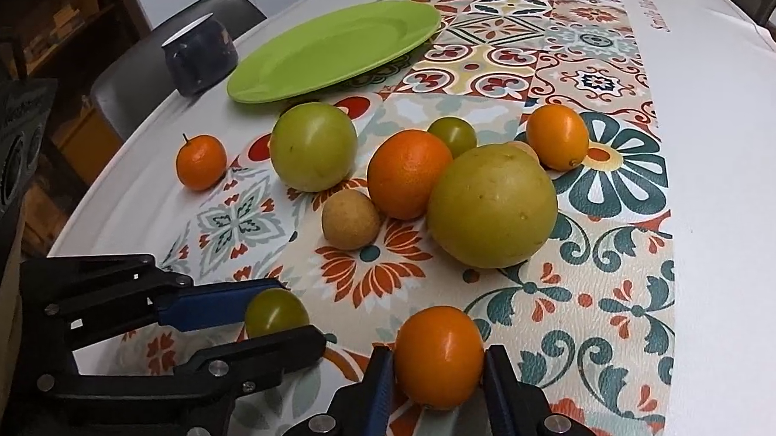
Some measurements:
**Question:** What's the large green fruit at (493, 203)'s width? In millimeters, please.
**Answer:** 48 mm

**Question:** Ignore everything else; how wide is the orange at (438, 348)? In millimeters, please.
**Answer:** 29 mm

**Question:** depth of the orange at (438, 348)
In millimeters, please.
**Answer:** 109 mm

**Question:** How far is the large green fruit at (493, 203) away from the green plate at (340, 45)? In millimeters, please.
**Answer:** 301 mm

**Question:** Order the green plate and the large green fruit at (493, 203) by distance to the camera: which is closest?
**Answer:** the large green fruit

